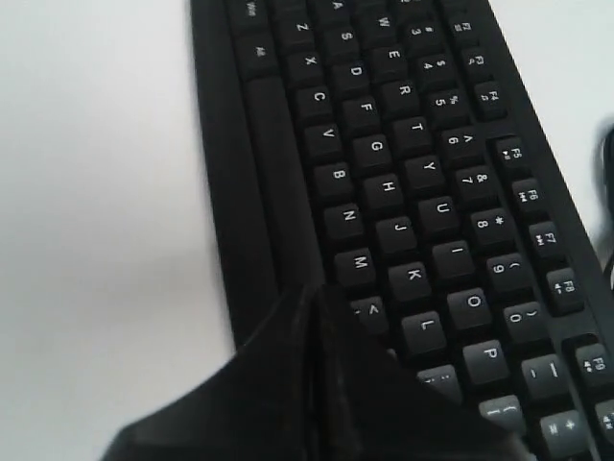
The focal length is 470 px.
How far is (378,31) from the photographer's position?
0.727 ft

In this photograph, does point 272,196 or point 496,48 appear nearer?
point 272,196

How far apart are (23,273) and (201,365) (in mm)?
82

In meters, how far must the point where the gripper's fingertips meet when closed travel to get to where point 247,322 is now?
0.066

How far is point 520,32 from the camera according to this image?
252mm

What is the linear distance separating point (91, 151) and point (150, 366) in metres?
0.098

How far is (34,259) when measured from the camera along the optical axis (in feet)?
0.641

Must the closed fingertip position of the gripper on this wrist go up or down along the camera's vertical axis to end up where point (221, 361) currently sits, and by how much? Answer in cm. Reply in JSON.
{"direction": "down", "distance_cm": 2.6}

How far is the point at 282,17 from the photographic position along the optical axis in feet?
0.734

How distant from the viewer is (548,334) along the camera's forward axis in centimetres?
17.7

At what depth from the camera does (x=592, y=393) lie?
171 mm

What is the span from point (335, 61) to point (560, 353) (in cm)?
15.1

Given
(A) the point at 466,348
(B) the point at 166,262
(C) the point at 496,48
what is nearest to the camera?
(A) the point at 466,348

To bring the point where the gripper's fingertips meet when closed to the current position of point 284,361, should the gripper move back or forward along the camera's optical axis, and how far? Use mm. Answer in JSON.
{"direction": "back", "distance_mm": 41}

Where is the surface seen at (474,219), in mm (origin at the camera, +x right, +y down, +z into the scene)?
(67, 3, 190)

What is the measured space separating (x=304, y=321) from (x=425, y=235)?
10.5 centimetres

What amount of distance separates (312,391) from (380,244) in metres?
0.088

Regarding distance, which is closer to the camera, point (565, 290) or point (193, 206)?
point (565, 290)

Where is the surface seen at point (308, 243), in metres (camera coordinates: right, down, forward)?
(0.001, 0.013, 0.186)

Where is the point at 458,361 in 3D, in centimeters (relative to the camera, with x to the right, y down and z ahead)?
(5.5, 5.5, 17.3)

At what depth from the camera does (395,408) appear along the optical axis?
6.2 cm

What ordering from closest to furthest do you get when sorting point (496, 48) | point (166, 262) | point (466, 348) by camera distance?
point (466, 348)
point (166, 262)
point (496, 48)

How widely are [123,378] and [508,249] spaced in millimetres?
158

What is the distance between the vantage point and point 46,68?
0.226m

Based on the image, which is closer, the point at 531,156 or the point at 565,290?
the point at 565,290

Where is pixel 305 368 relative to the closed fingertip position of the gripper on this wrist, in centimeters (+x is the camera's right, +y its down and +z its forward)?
(-0.2, -0.3, -2.7)

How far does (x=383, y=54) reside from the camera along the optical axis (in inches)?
8.55
